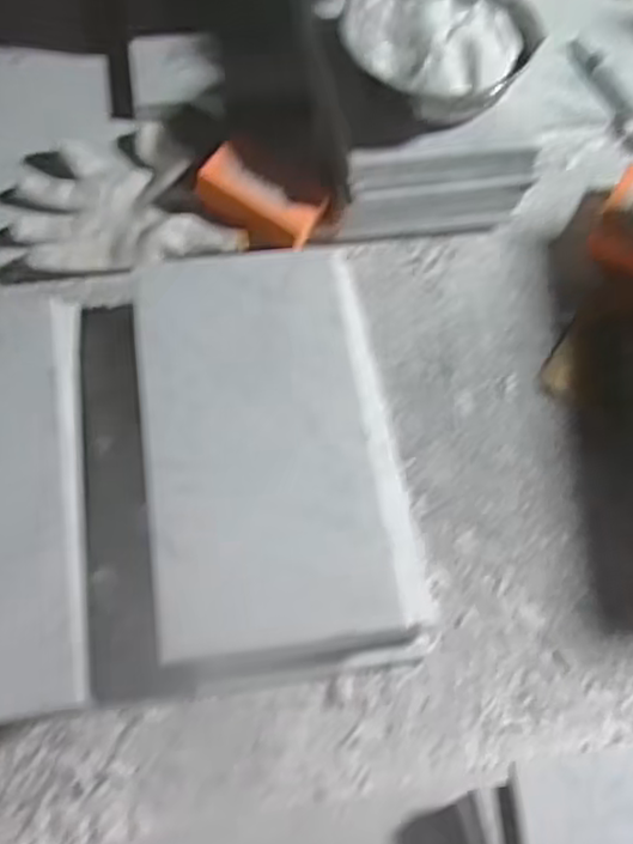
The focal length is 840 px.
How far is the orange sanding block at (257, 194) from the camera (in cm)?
67.7
